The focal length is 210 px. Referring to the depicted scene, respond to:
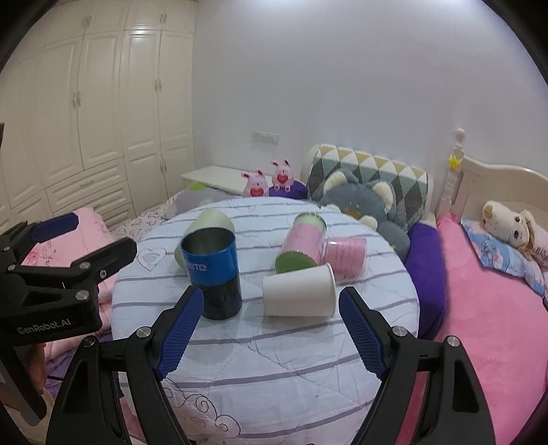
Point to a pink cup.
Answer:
(346, 258)

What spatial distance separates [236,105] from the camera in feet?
4.88

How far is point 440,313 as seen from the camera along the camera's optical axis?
430 mm

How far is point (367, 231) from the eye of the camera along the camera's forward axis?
18.33 inches

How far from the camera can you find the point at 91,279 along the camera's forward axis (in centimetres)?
7.6

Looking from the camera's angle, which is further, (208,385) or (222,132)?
(222,132)

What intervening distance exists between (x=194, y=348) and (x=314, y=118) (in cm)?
136.0

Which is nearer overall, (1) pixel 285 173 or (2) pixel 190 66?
(1) pixel 285 173

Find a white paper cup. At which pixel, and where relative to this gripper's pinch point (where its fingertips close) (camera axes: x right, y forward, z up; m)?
(299, 293), offset (0.032, 0.110, -0.033)

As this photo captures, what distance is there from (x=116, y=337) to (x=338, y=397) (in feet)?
0.96

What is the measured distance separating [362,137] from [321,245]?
103.9 centimetres

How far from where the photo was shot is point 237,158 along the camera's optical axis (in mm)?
1722

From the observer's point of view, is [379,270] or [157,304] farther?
[379,270]

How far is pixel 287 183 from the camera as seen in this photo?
105.6 cm

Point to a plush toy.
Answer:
(510, 228)

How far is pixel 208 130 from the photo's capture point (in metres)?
1.78

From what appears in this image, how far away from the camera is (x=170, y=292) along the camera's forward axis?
0.955ft

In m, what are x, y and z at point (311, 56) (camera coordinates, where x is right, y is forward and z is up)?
(0.260, 0.967, 1.133)

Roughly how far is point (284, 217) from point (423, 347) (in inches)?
17.99

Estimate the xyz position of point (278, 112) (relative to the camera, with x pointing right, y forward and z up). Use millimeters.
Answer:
(57, 1311, 857)
